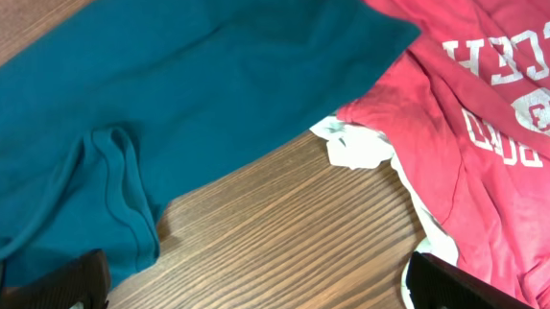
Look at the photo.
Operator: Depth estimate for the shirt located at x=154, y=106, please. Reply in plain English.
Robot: Seen from the camera, the shirt located at x=154, y=106 lies at a depth of 314 mm.
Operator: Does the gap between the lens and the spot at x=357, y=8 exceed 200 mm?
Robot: yes
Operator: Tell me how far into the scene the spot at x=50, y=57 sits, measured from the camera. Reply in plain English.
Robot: Measured from the camera, the spot at x=50, y=57 is 309 mm away.
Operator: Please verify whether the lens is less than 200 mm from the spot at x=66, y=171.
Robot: no
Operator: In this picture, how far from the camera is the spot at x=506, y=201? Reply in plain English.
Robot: The camera is separated from the spot at x=506, y=201 by 316 mm.
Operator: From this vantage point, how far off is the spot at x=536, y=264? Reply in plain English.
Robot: The depth of the spot at x=536, y=264 is 325 mm.
